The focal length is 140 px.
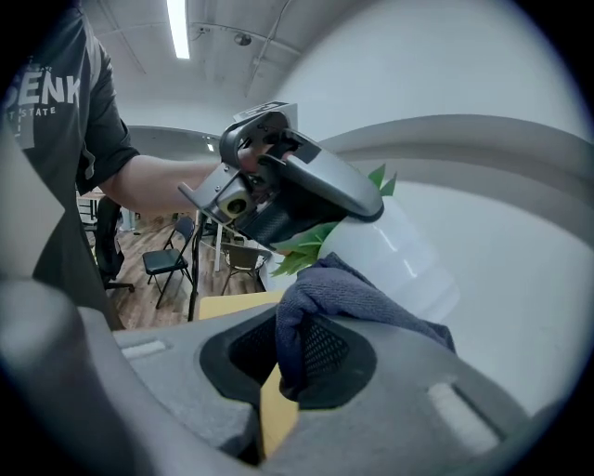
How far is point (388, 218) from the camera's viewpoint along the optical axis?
3.40 inches

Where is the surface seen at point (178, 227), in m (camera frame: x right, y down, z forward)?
(-1.205, -0.075, 1.216)

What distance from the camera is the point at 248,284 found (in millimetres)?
1792

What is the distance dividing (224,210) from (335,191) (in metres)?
0.091

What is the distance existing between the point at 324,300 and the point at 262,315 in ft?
0.133

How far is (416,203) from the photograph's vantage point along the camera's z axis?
0.402 meters

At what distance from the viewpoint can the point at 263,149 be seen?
4.67 inches

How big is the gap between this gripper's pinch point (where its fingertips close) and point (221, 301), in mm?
545

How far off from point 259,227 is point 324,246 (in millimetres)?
63

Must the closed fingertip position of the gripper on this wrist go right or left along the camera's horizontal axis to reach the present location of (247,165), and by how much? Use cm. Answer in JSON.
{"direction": "left", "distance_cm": 3.8}

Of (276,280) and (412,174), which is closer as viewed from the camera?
(412,174)

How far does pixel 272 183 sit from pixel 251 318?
10.6cm

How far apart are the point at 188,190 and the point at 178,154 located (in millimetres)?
4726

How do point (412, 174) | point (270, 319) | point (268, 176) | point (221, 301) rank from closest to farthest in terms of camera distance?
point (270, 319)
point (268, 176)
point (412, 174)
point (221, 301)

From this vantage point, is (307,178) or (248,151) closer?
(307,178)

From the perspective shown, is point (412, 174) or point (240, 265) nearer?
point (412, 174)

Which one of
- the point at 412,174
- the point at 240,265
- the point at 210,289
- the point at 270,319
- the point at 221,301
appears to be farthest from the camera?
the point at 210,289

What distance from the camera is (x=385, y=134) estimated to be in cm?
41.0

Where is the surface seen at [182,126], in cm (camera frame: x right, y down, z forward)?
(-213.0, -204.4, 183.2)

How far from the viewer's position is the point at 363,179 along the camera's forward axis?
8.8 centimetres

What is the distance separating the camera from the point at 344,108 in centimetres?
49.9

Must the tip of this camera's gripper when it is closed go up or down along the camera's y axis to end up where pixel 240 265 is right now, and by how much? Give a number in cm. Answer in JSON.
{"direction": "down", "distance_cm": 25.4}

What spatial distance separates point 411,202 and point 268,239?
1.796 ft

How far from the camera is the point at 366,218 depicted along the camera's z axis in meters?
0.089

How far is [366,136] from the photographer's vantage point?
0.475 m

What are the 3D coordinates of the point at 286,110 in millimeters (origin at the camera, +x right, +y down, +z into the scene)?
(-8, -126, 115)

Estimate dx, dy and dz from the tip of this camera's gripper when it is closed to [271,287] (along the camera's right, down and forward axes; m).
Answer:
(-0.247, 0.532, 1.370)
